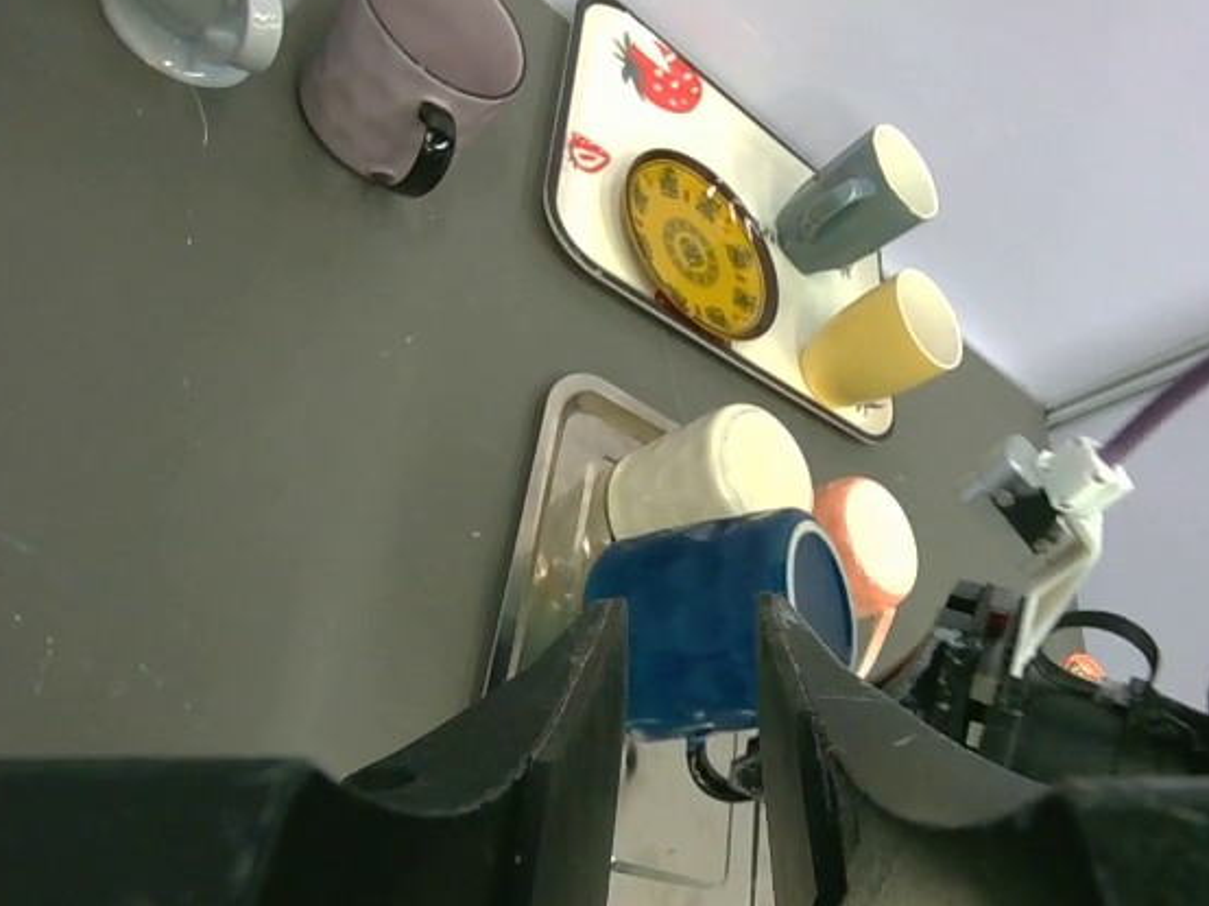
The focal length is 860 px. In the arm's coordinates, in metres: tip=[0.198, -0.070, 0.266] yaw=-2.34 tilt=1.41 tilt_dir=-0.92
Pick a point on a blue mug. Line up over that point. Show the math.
Blue mug: pixel (695, 581)
Where the gripper would land: (232, 792)
Offset right in the picture ~ 0.109 m
Offset up in the picture ~ 0.075 m
Picture right, in the arm's axes = (cos(yaw), sin(yaw)) = (cos(-2.34), sin(-2.34)) = (-0.696, -0.718)
Picture up, in the arm's axes = (-sin(yaw), cos(yaw)) = (0.718, -0.696)
Move = offset right * picture right + offset up * picture up = 0.109 * (-0.696, -0.718) + 0.075 * (0.718, -0.696) = (-0.022, -0.130) m
New position = tip + move = (0.198, -0.070) + (-0.022, -0.130) = (0.176, -0.200) m
Distance to move = sqrt((-0.022)**2 + (-0.130)**2) = 0.132 m
Lined up before moving (within 0.02 m)? 0.132 >= 0.02, so no
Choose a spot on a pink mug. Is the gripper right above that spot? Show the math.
Pink mug: pixel (858, 511)
Where the gripper would land: (232, 792)
Offset right in the picture ~ 0.278 m
Offset up in the picture ~ 0.180 m
Picture right, in the arm's axes = (cos(yaw), sin(yaw)) = (cos(-2.34), sin(-2.34)) = (-0.696, -0.718)
Picture up, in the arm's axes = (-sin(yaw), cos(yaw)) = (0.718, -0.696)
Move = offset right * picture right + offset up * picture up = 0.278 * (-0.696, -0.718) + 0.180 * (0.718, -0.696) = (-0.064, -0.325) m
New position = tip + move = (0.198, -0.070) + (-0.064, -0.325) = (0.134, -0.395) m
Distance to move = sqrt((-0.064)**2 + (-0.325)**2) = 0.331 m
Lined up (within 0.02 m)? 0.331 >= 0.02, so no
